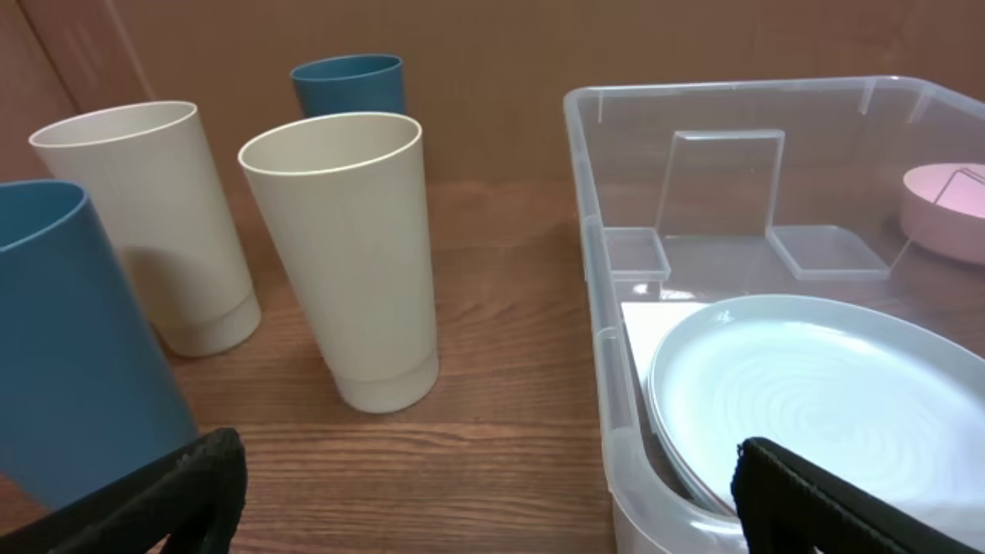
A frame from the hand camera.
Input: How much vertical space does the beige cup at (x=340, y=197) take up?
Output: 16.6 cm
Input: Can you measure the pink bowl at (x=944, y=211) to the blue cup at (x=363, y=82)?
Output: 43.6 cm
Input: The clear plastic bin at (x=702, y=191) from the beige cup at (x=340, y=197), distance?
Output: 33.7 cm
